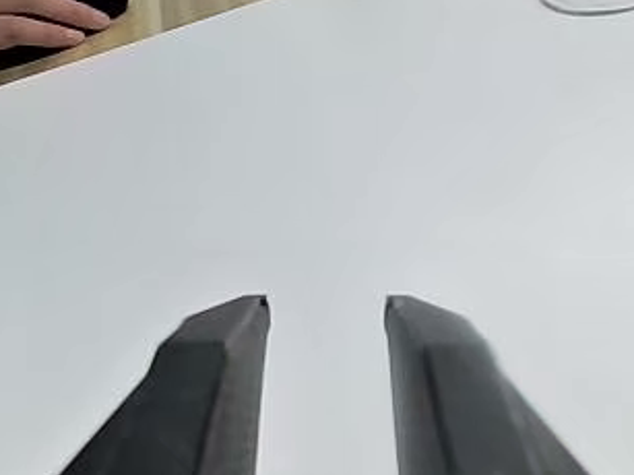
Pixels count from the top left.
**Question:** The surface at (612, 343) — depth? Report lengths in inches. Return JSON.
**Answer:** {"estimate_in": 6.0}

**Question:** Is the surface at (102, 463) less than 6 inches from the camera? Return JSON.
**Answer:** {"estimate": true}

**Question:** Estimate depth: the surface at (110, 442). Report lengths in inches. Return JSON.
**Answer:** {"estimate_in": 2.5}

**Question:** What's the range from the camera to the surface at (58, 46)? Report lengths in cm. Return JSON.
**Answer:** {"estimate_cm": 38.9}

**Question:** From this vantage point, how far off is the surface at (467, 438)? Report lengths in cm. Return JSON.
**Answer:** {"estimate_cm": 6.4}

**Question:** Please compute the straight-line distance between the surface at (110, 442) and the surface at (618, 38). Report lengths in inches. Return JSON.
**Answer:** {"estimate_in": 9.7}

